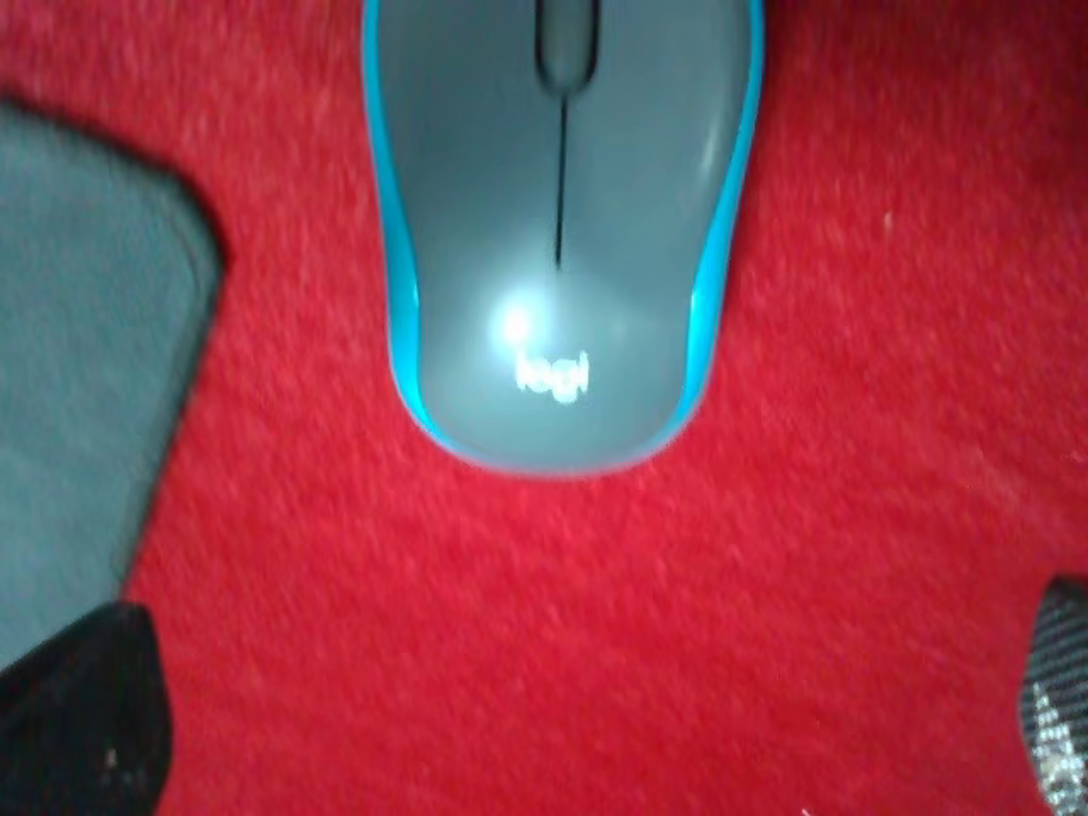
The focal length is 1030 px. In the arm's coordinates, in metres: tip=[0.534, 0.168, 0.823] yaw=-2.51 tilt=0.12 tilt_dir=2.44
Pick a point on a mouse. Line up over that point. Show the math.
Mouse: at (561, 143)
Where the gripper would land: (568, 466)
Offset right in the picture ≈ -0.001 m
Offset up in the picture ≈ 0.051 m
Picture right, in the arm's axes = (cos(yaw), sin(yaw)) = (cos(-2.51), sin(-2.51)) = (-0.807, -0.590)
Picture up, in the arm's axes = (-sin(yaw), cos(yaw)) = (0.590, -0.807)
Move = offset right * picture right + offset up * picture up = -0.001 * (-0.807, -0.590) + 0.051 * (0.590, -0.807) = (0.031, -0.041) m
Goal = tip + move = (0.534, 0.168) + (0.031, -0.041) = (0.565, 0.127) m
Length of the move = sqrt(0.031^2 + (-0.041)^2) = 0.051 m
Already lined up (within 0.02 m)? 0.051 >= 0.02, so no
